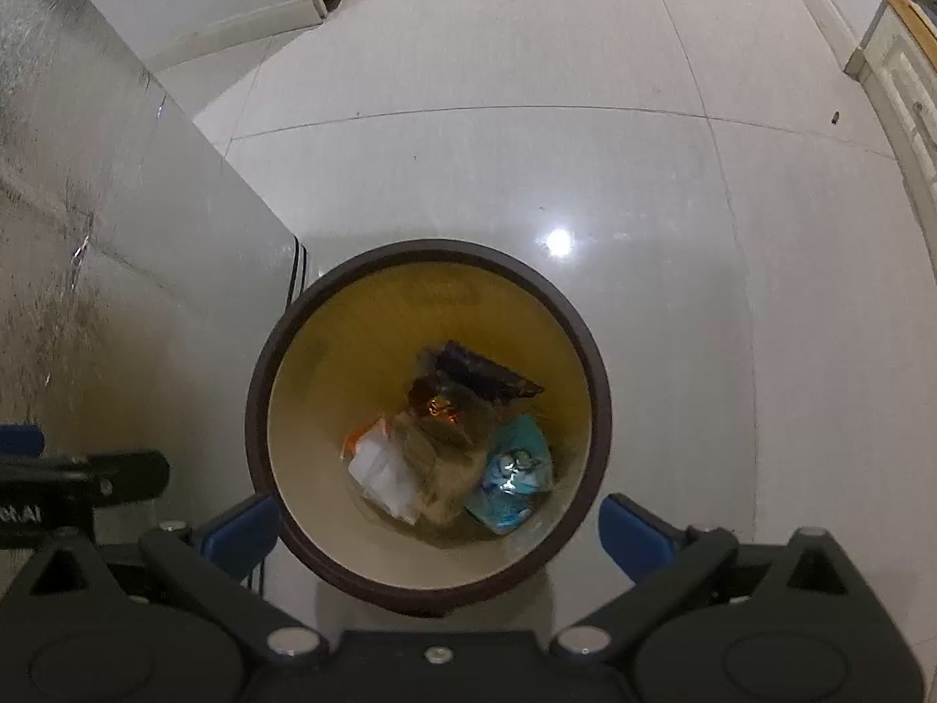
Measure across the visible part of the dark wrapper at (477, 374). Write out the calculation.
Actual span: about 10.2 cm
Edges: (432, 352), (526, 398)
Span in the image = sqrt((526 - 432)^2 + (398 - 352)^2) = 105 px
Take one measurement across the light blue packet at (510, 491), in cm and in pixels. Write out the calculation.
Actual span: about 10.5 cm
Edges: (492, 531), (540, 428)
Span in the image = sqrt((540 - 492)^2 + (531 - 428)^2) = 114 px
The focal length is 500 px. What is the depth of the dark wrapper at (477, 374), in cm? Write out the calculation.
Depth = focal length * actual span / span in the image = 500 * 10.2 / 105 = 48.6 cm
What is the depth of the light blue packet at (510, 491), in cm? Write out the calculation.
Depth = focal length * actual span / span in the image = 500 * 10.5 / 114 = 46.1 cm
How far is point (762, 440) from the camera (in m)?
0.496
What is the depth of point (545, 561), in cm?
28.0
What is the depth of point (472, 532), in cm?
48.6
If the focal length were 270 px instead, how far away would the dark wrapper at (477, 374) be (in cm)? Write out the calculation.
Depth = focal length * actual span / span in the image = 270 * 10.2 / 105 = 26.2 cm
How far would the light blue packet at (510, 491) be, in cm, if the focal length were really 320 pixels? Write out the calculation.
Depth = focal length * actual span / span in the image = 320 * 10.5 / 114 = 29.5 cm
